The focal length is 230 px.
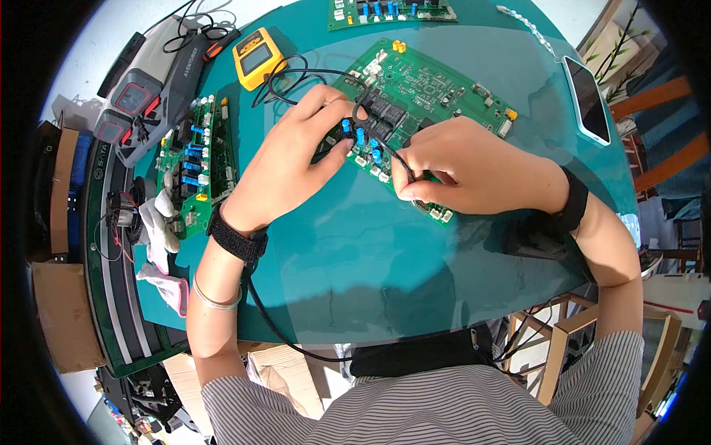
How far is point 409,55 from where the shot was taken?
0.749 feet

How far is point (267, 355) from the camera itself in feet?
2.11

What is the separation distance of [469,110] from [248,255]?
26.9 cm

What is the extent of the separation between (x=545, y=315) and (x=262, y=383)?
126.2 centimetres

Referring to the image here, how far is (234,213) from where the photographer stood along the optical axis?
0.550 feet

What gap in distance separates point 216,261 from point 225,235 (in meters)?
0.03

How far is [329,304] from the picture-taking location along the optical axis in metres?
0.23

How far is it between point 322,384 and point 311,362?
0.19 metres

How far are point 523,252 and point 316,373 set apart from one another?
1.18m

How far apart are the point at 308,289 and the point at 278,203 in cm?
10.6

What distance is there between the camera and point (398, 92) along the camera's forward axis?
0.744 feet

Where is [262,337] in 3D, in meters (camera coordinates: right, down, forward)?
(-0.150, 0.153, 0.259)

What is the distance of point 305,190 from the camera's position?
185 mm

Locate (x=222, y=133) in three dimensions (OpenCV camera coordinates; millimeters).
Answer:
(-214, -132, 255)

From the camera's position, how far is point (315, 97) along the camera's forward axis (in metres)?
0.17

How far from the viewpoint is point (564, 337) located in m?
0.39

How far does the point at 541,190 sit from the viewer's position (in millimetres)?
132

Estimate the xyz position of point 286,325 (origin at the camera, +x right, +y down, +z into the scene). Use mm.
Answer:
(-99, 116, 234)
